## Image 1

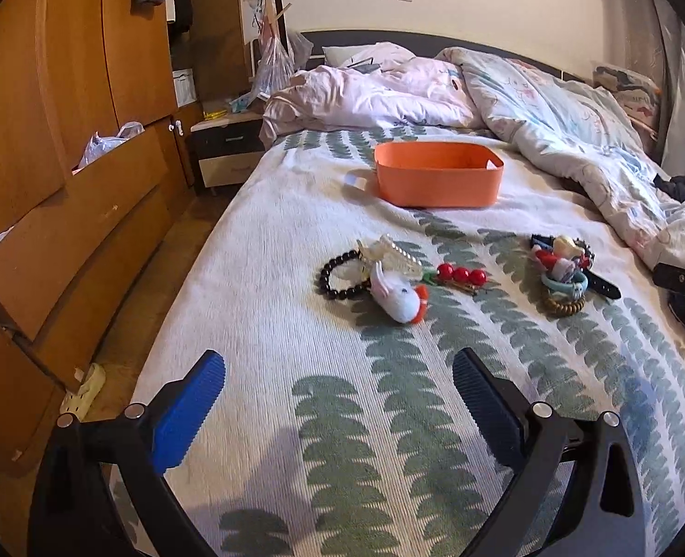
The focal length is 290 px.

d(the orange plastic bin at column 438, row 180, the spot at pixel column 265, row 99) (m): 0.997
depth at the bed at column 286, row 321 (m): 0.241
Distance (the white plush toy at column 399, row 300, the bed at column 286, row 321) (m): 0.097
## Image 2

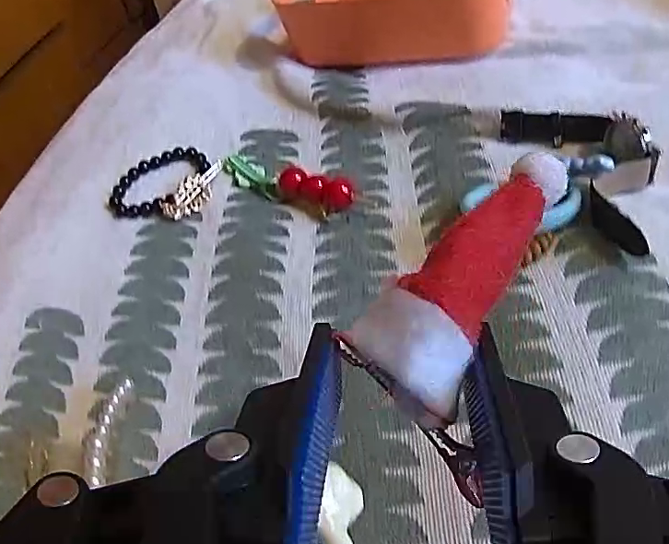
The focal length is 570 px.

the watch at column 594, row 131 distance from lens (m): 0.310
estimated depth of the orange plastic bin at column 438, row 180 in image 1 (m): 0.359
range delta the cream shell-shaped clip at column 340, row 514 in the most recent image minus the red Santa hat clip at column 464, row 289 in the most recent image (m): 0.089
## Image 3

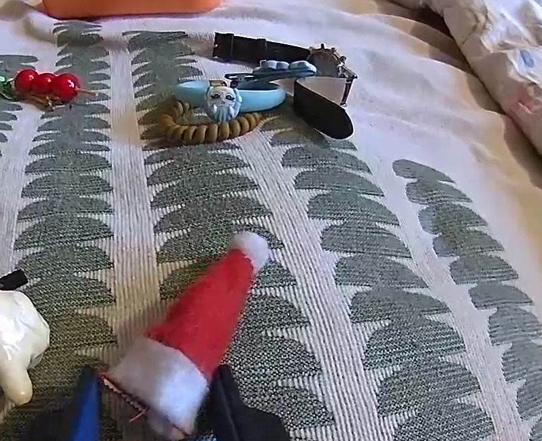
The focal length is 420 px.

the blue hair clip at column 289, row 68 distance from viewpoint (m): 0.238
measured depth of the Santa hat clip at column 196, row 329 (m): 0.109
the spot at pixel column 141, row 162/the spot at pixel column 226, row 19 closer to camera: spot at pixel column 141, row 162
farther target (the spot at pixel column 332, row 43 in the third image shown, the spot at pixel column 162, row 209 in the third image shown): spot at pixel column 332, row 43 in the third image shown
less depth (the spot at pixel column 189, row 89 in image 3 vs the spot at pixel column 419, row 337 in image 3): spot at pixel column 419, row 337 in image 3
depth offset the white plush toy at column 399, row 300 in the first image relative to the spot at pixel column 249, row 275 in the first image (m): -0.075
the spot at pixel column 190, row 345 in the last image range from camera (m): 0.104
